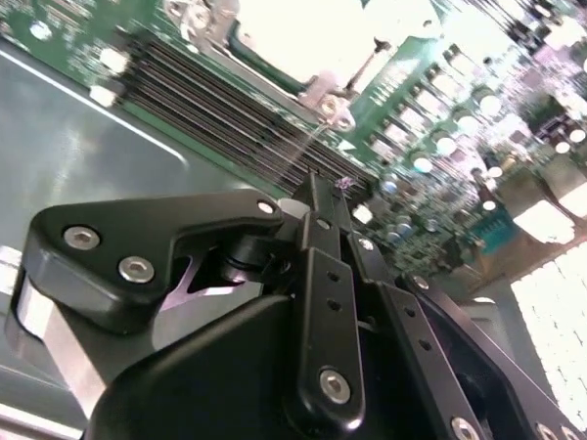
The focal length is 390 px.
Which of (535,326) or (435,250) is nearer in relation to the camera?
(535,326)

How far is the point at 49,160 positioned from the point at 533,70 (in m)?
0.22

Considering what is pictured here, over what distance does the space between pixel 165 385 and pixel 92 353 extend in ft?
0.06

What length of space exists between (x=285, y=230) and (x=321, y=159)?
10.1cm

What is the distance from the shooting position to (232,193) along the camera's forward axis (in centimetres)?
11.1

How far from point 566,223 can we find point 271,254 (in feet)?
0.51

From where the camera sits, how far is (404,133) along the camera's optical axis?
0.19m

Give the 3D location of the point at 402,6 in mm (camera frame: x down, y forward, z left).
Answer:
(-86, 156, -44)

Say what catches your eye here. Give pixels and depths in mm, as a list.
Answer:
- thin silver rod (302, 151): 208 mm

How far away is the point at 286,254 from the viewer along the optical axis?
0.11 m

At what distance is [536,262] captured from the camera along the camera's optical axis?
0.20 metres

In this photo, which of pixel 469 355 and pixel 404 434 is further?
pixel 469 355

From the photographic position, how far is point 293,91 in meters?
0.18

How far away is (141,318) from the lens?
70 mm

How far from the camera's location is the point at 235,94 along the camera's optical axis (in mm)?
191

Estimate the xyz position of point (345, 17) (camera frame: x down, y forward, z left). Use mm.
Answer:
(-83, 158, -21)

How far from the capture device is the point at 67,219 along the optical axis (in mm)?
73

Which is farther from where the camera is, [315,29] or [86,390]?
[315,29]
